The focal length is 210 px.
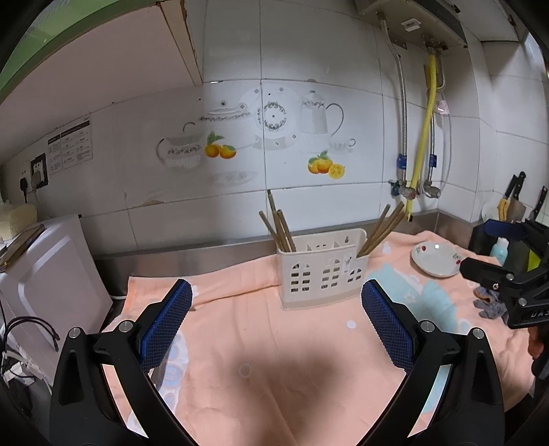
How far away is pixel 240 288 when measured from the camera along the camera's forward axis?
453 millimetres

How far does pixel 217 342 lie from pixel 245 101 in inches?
18.80

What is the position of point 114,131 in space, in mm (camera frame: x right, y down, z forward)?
(-353, -197, 329)

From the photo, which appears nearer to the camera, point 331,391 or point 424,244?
point 331,391

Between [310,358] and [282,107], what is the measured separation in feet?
1.611

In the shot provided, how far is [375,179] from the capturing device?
0.528 metres

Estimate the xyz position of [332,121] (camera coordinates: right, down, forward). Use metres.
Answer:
(0.131, -0.235, 0.446)

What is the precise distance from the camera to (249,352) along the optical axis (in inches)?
12.42

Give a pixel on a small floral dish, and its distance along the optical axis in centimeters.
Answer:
[436,259], 51.1 centimeters

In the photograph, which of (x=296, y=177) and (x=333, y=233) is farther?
(x=296, y=177)

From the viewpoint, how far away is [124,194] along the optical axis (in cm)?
38.4

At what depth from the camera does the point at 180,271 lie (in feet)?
1.483

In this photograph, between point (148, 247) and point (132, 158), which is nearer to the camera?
point (132, 158)

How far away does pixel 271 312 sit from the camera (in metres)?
0.411

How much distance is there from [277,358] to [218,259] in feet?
0.831

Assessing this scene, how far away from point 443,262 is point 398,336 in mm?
625

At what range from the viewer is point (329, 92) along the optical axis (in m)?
0.418

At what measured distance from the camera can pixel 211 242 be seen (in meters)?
0.473
